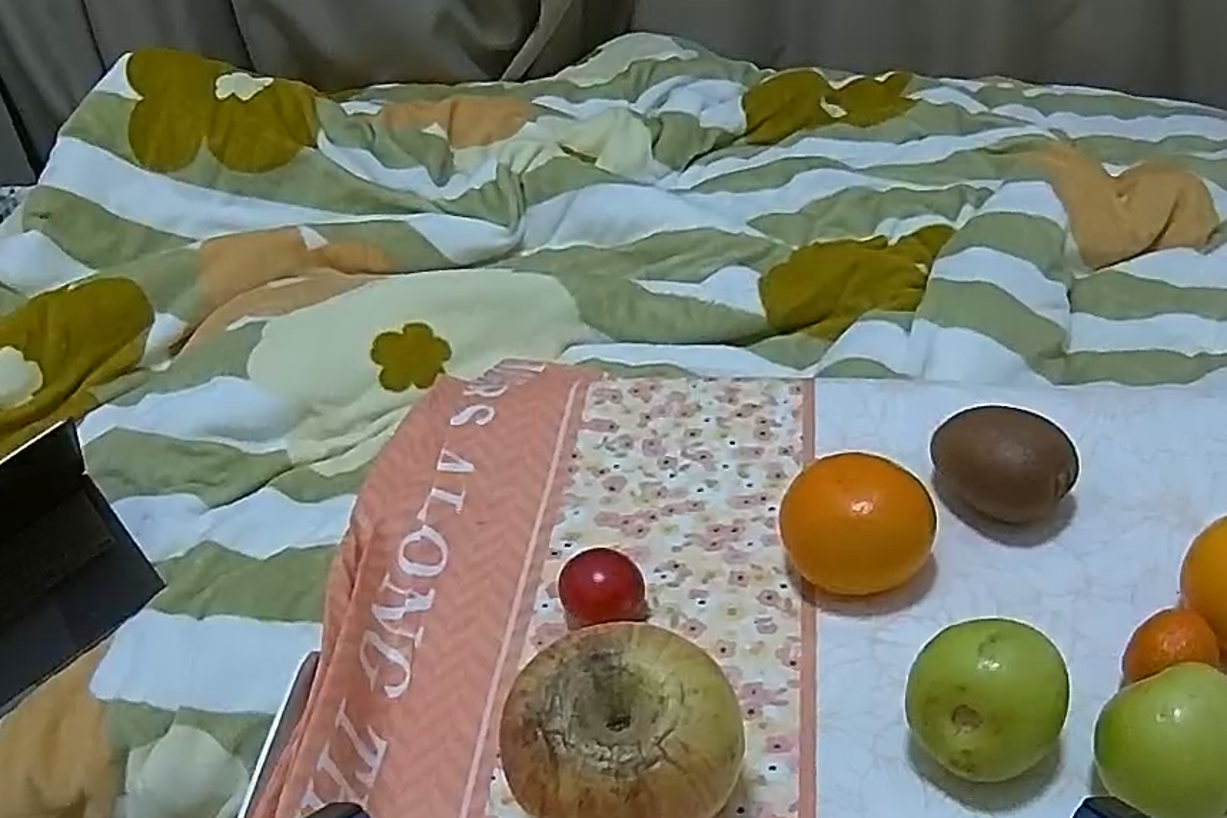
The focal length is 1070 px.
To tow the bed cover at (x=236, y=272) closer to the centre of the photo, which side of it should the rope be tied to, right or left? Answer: right
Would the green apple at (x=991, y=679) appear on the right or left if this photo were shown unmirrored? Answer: right
